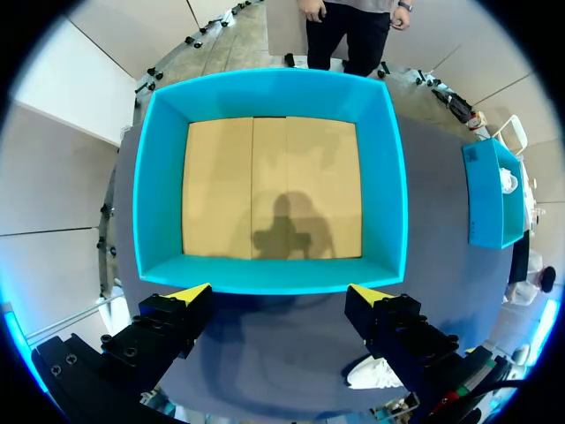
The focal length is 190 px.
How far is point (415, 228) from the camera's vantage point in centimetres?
34.5

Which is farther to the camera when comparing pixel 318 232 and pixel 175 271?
pixel 318 232

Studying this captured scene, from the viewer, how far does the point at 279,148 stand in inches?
13.35

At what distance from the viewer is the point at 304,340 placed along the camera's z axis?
13.62 inches

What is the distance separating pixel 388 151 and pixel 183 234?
1.294 feet

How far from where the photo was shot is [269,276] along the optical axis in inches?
9.88

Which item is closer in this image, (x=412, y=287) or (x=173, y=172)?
(x=173, y=172)

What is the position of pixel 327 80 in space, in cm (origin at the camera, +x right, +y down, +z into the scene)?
(7.0, -20.2, 21.9)

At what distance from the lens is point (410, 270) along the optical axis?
1.134 feet

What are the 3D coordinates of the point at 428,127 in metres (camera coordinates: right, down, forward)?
(0.399, -0.239, 0.343)

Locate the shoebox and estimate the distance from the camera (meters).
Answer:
[388,177], 0.237 meters

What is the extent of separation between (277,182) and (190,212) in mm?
182

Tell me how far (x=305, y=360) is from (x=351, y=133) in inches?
20.57

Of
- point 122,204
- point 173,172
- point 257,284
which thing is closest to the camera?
point 257,284

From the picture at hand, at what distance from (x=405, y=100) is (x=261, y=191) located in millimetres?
1632

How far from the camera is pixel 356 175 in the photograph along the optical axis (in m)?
0.34

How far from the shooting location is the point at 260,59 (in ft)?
3.50

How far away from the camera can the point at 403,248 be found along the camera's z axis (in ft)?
0.67
